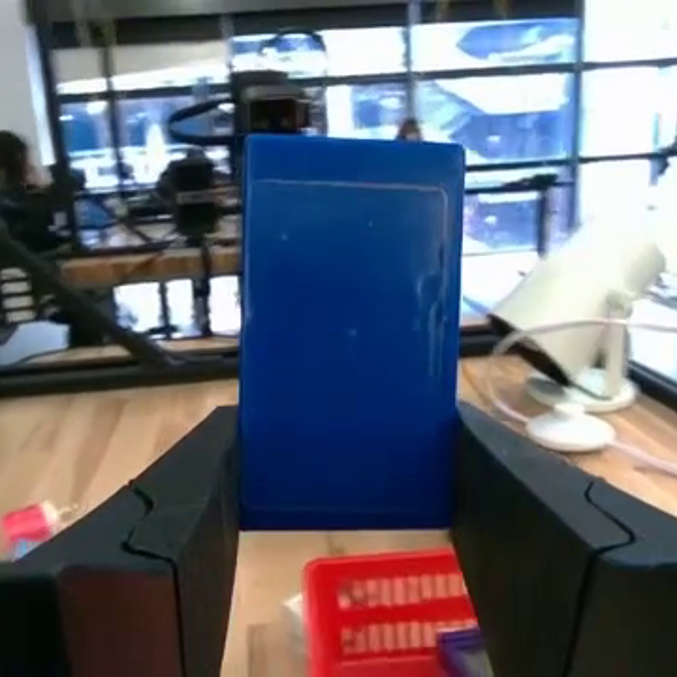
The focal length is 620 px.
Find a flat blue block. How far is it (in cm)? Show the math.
Location: (352, 320)
Edge pixels: (346, 529), (354, 140)
Apparent span = √((354 − 346)² + (529 − 140)²) = 389 px
Actual span ≈ 6.4 cm
Distance from the camera = focal length × actual span ÷ apparent span = 620 × 6.4 ÷ 389 = 10.2 cm
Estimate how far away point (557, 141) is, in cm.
446.1
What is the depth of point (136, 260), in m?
1.720
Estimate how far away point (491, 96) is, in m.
4.387
